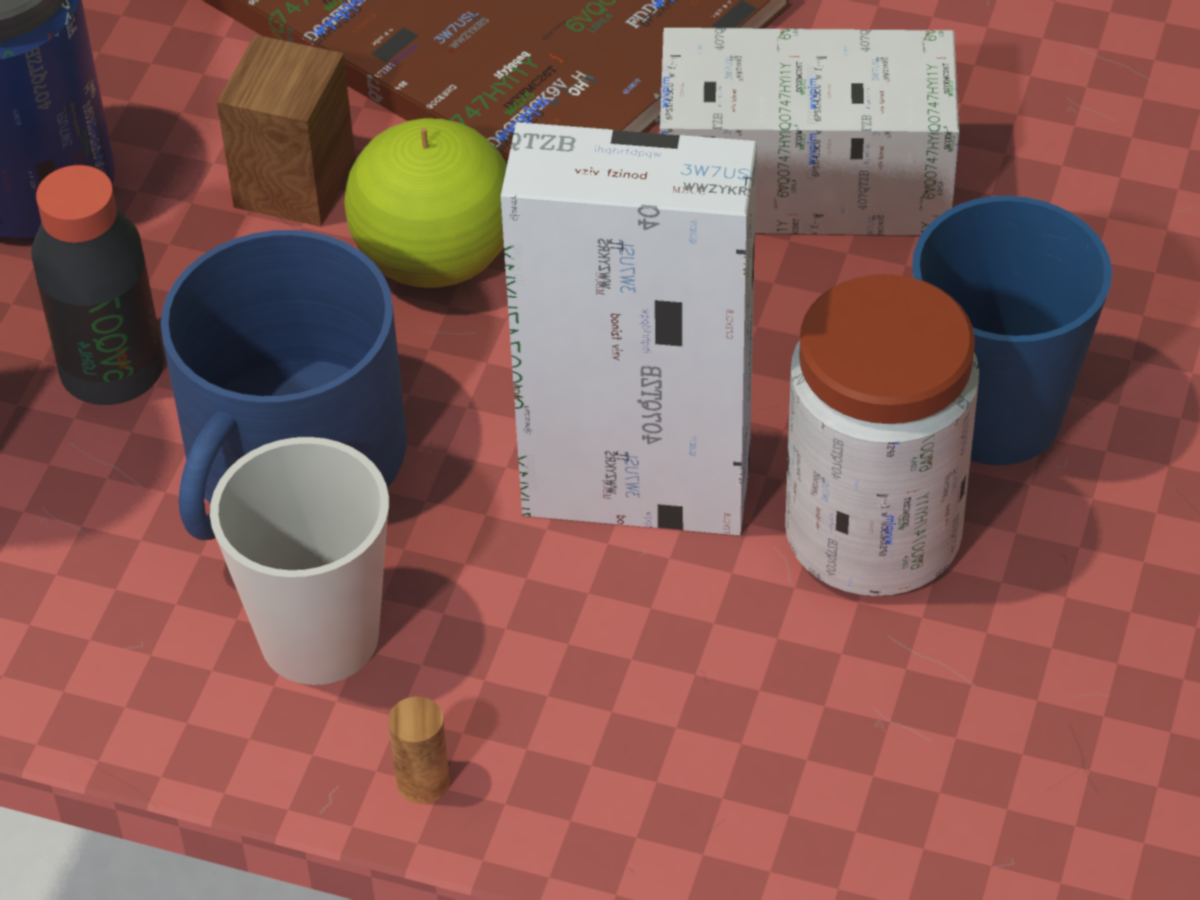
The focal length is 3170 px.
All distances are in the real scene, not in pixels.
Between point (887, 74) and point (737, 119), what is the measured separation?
6.9cm

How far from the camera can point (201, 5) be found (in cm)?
147.8

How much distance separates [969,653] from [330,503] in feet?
0.836

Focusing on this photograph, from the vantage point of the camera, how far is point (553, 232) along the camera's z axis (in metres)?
1.148

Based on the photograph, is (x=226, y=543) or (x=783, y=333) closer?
(x=226, y=543)

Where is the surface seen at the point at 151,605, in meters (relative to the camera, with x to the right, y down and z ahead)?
(-0.178, 0.062, 1.256)

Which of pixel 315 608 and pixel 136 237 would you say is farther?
pixel 136 237

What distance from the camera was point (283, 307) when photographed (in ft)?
4.283

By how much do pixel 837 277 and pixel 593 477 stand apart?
17.1 centimetres

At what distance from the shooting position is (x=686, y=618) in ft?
4.087

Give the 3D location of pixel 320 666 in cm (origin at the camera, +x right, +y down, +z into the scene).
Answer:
(-10.7, 8.3, 121.7)

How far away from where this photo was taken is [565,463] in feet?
4.100

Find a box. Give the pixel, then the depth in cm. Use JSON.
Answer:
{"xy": [825, 120], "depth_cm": 132.9}

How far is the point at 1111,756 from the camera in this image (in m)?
1.200

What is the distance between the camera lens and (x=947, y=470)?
1197 mm

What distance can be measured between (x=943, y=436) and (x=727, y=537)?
0.127 metres

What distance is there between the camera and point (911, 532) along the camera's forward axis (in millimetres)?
1215
